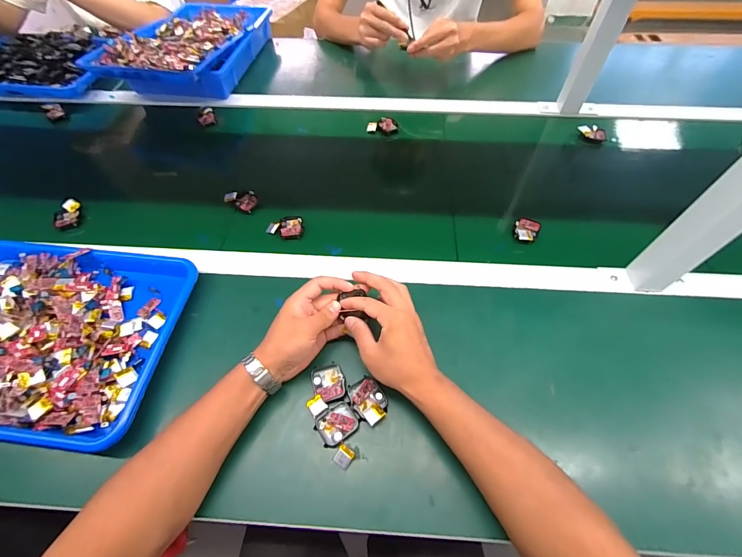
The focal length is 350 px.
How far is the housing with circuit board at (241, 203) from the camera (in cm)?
60.4
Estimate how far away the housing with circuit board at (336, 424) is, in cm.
40.5
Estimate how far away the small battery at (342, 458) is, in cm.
38.7
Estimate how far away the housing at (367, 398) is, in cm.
41.7
